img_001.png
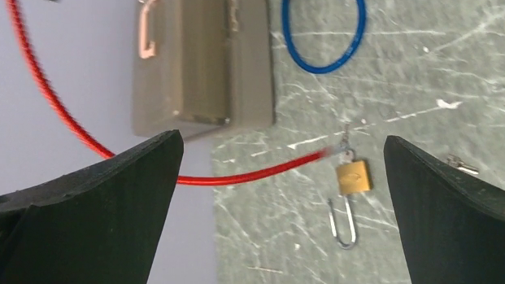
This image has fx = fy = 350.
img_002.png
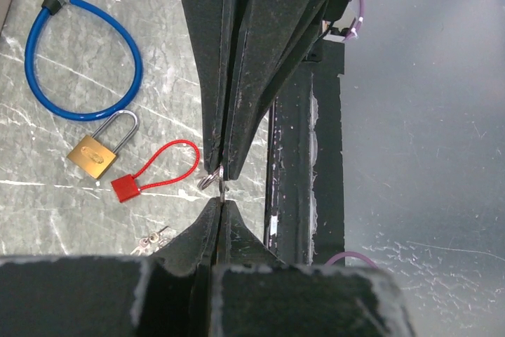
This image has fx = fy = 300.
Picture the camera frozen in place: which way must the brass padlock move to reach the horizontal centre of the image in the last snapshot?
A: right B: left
A
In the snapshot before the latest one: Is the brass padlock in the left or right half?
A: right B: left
A
